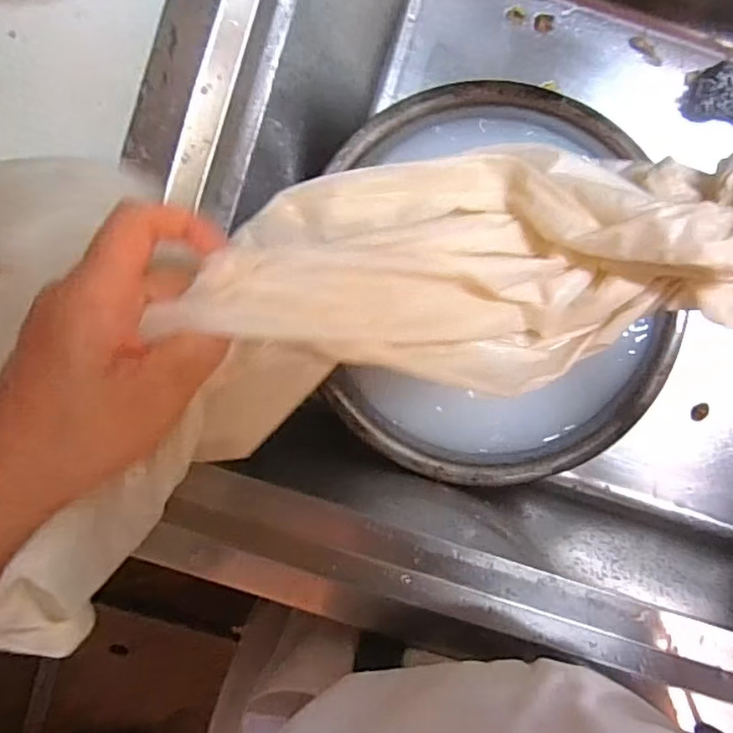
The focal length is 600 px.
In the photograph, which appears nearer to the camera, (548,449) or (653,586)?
(653,586)

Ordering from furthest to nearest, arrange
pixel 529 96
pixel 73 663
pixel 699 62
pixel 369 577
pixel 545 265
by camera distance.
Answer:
pixel 73 663, pixel 699 62, pixel 529 96, pixel 369 577, pixel 545 265

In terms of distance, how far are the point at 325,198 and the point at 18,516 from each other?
0.196 metres

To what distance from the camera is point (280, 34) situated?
1.299 ft

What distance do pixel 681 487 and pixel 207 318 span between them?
55.3 cm

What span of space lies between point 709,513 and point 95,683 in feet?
4.139

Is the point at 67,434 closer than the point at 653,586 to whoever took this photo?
Yes

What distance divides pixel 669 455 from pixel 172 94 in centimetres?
56.2

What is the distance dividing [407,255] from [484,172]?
0.251 feet

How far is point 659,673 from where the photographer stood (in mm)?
375

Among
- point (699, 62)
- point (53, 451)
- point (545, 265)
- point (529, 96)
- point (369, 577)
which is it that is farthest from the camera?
point (699, 62)

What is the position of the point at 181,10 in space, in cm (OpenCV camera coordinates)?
(-10.9, -22.1, 39.3)

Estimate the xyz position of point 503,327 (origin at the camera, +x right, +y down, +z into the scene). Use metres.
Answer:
(0.085, -0.024, 0.349)

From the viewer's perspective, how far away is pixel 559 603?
1.265ft

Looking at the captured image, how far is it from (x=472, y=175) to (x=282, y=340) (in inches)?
5.83

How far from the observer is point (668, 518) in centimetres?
59.2

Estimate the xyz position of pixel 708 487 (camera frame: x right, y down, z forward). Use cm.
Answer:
(37.1, 13.0, 59.0)

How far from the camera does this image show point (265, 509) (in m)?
0.419

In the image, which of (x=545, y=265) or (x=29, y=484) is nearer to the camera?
(x=29, y=484)

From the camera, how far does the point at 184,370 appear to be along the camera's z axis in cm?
24.2

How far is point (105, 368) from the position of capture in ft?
0.771

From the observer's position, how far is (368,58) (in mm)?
581

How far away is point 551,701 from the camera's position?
0.239 metres
